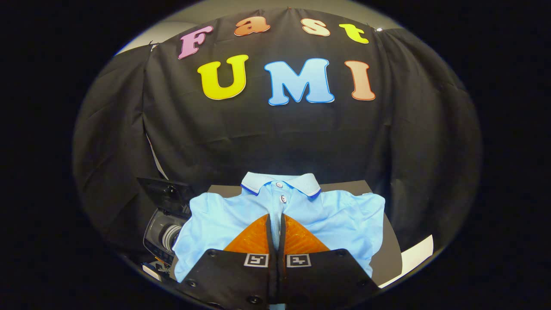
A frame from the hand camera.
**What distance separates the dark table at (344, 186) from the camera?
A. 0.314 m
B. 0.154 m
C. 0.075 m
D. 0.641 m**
A.

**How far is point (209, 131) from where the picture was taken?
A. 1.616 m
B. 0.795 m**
B.

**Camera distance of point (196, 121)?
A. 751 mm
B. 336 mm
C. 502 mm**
A.

